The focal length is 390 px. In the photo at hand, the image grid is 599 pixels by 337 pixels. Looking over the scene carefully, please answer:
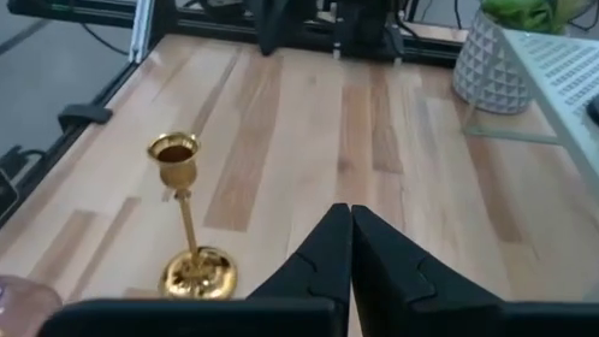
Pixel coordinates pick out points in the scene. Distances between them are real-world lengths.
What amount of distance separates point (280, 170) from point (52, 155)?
0.26 meters

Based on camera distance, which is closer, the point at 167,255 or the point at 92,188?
the point at 167,255

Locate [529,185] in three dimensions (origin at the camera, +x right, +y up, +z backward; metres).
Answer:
(0.286, -0.022, -0.474)

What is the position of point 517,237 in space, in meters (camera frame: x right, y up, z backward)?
(0.236, -0.075, -0.416)

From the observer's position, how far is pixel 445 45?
0.70 meters

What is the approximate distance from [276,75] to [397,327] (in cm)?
58.1

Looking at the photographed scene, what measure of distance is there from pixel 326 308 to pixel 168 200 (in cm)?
40.8

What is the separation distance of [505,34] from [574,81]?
9.9cm

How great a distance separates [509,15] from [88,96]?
0.58m

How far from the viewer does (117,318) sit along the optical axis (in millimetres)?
36

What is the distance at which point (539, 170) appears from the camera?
0.50 meters

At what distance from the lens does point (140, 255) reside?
1.213ft

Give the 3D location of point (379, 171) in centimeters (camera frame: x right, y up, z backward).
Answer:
(9.7, -0.3, -47.3)

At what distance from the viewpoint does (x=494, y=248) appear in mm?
403

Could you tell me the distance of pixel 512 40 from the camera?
16.54 inches

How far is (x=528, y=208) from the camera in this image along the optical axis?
0.45 m

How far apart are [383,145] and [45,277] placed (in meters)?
0.39

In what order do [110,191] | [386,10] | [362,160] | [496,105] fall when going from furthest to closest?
1. [386,10]
2. [496,105]
3. [362,160]
4. [110,191]

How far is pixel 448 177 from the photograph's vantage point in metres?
0.47

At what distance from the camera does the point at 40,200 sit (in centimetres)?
40.6

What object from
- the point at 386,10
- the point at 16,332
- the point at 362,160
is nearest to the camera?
the point at 16,332

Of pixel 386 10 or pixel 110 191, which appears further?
pixel 386 10
